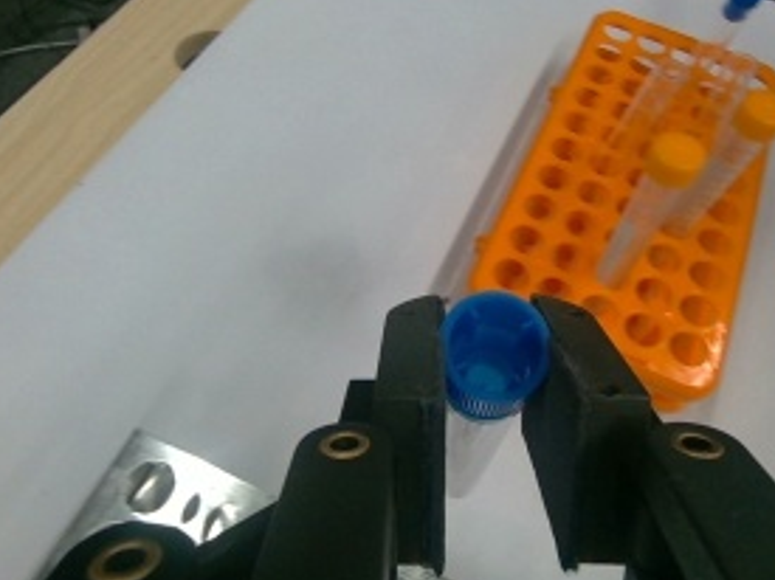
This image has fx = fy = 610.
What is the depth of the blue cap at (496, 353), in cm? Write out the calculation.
True span ≈ 1.9 cm
Edge pixels: (496, 291), (496, 418)
Span in pixels = 418 - 291 = 127 px
Depth = focal length · true span / span in pixels = 610 · 1.9 / 127 = 9.1 cm
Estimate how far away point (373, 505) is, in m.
0.061
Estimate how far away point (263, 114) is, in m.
0.395
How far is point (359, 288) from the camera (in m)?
0.342
